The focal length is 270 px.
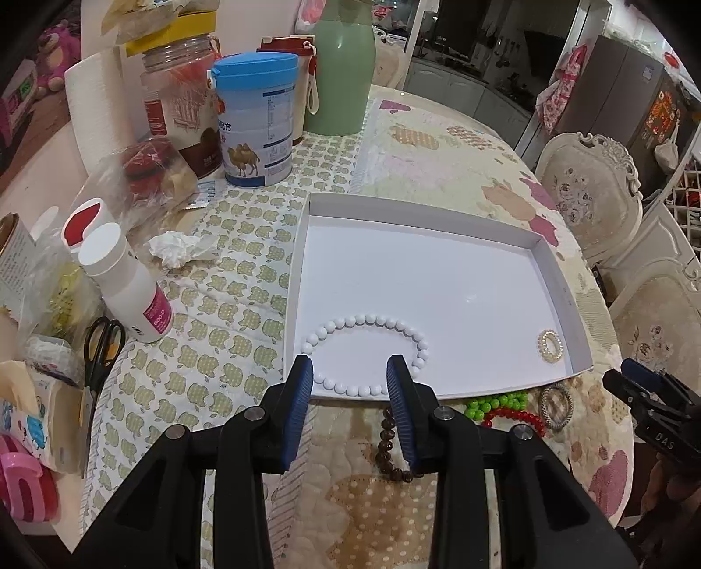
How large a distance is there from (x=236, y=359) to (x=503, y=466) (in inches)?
7.94

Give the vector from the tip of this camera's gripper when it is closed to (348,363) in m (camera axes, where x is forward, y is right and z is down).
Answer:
(0.084, -0.001, 0.022)

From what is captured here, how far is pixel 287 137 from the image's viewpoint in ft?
0.96

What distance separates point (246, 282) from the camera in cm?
24.3

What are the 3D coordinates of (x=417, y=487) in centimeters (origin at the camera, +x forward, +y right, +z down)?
(16.8, 5.3, 15.3)

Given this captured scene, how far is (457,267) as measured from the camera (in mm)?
292

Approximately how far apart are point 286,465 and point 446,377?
0.616 ft

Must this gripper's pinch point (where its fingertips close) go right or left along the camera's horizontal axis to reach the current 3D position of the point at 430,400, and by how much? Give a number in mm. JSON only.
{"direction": "right", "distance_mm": 28}

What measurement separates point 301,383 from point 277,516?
0.14m

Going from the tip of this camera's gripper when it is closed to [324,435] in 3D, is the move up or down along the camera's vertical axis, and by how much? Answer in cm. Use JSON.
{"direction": "down", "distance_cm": 7.3}

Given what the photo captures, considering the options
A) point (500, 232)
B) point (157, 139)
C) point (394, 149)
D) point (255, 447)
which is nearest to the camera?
point (255, 447)

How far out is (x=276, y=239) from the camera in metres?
0.28

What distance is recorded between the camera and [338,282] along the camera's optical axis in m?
0.26

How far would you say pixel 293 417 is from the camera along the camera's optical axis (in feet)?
0.27

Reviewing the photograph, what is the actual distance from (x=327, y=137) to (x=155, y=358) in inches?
17.07

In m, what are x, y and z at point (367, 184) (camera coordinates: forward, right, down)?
(0.355, 0.023, -0.153)

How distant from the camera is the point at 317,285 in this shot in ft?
0.83

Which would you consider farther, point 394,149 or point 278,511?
point 394,149

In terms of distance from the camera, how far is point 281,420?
0.252 feet

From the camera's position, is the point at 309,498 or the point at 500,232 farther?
the point at 500,232

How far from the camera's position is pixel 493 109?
82.41 inches

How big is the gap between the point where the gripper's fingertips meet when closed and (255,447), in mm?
71

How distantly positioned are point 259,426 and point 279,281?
7.45 inches

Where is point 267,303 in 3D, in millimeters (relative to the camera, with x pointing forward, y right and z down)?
(235, -76, 8)

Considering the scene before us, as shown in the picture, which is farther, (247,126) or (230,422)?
(247,126)

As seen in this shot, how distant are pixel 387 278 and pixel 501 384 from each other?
0.16m

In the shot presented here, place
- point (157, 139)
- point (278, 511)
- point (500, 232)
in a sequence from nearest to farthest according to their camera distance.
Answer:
point (278, 511) < point (157, 139) < point (500, 232)
